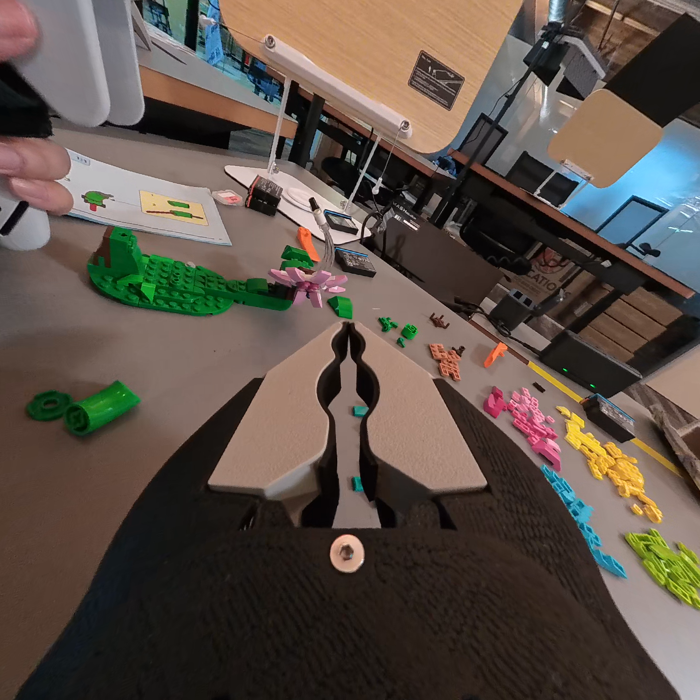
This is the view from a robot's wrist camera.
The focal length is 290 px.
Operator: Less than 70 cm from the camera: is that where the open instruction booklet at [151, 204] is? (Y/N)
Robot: Y.
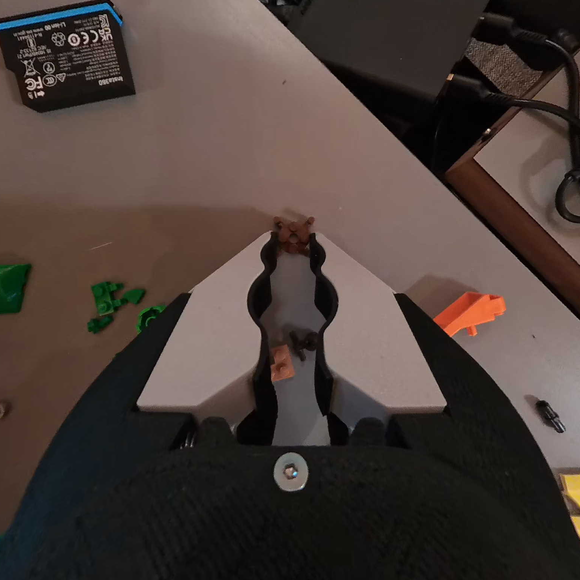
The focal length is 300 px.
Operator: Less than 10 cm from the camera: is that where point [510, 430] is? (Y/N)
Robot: Y.
